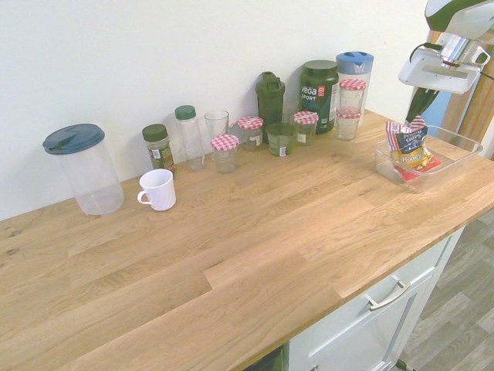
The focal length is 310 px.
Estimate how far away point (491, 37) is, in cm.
59.2
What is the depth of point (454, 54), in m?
0.689
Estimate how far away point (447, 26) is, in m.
0.596
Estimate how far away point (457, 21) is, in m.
0.578
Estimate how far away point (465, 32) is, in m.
0.597
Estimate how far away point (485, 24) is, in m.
0.573
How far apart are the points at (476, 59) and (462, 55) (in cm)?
5.0
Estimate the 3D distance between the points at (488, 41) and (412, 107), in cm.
22.6
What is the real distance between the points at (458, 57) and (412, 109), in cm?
15.7
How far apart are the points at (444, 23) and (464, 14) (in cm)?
3.4
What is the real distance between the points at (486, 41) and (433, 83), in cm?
14.7
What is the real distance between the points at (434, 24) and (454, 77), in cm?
20.8
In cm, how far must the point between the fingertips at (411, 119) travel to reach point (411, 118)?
1.3
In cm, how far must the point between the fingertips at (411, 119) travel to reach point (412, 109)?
3.0
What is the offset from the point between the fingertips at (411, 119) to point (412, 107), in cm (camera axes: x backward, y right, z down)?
1.8, -0.7, -2.7
